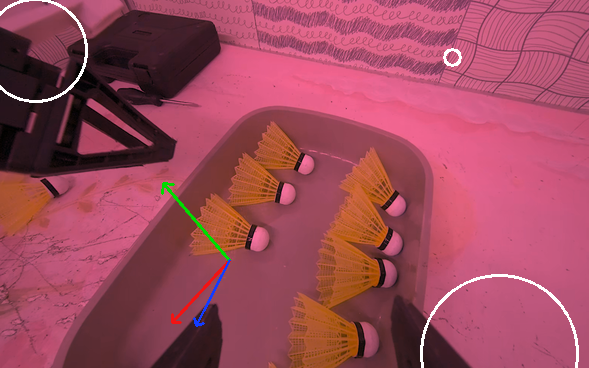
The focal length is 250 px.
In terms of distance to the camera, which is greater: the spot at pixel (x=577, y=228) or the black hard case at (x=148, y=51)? The black hard case at (x=148, y=51)
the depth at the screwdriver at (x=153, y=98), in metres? Approximately 0.466m
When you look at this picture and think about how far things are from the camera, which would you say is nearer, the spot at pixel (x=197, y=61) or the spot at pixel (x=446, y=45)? The spot at pixel (x=446, y=45)
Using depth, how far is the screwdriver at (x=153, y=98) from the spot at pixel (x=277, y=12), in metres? Approximately 0.301m
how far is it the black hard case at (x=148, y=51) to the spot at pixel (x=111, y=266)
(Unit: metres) Approximately 0.359m
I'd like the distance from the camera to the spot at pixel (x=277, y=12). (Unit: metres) Approximately 0.528m
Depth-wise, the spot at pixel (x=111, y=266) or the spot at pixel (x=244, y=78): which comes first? The spot at pixel (x=111, y=266)
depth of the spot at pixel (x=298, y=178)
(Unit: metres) Approximately 0.358m
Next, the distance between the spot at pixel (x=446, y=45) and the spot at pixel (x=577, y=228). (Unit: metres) Approximately 0.327m
